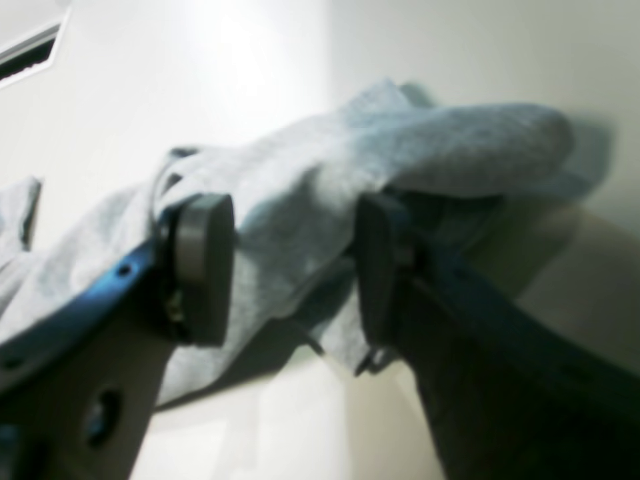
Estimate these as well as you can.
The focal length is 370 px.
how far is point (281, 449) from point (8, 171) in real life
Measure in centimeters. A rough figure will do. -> 34 centimeters
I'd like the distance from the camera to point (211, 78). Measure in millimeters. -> 261 millimeters
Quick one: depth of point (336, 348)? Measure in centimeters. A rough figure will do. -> 16 centimeters
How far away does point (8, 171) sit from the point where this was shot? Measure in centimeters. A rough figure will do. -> 31 centimeters
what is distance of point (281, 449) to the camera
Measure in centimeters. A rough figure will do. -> 17 centimeters
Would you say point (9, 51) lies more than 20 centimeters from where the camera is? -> yes
